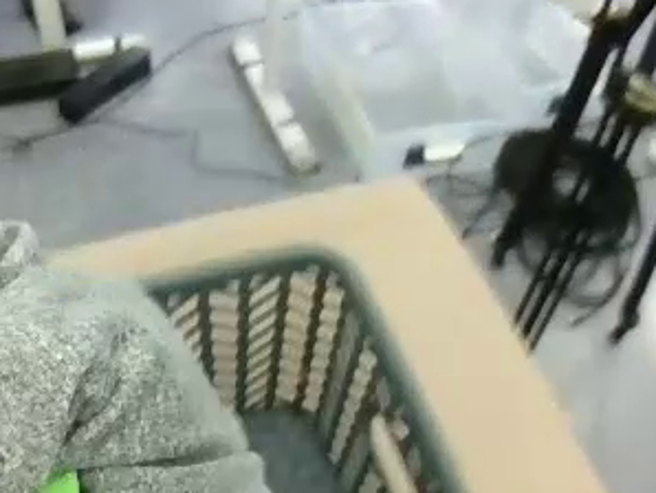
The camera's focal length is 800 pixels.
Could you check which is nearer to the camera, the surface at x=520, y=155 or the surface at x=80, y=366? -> the surface at x=80, y=366
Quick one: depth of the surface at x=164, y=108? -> 165.3 centimetres
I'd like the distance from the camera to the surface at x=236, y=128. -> 162.0 centimetres
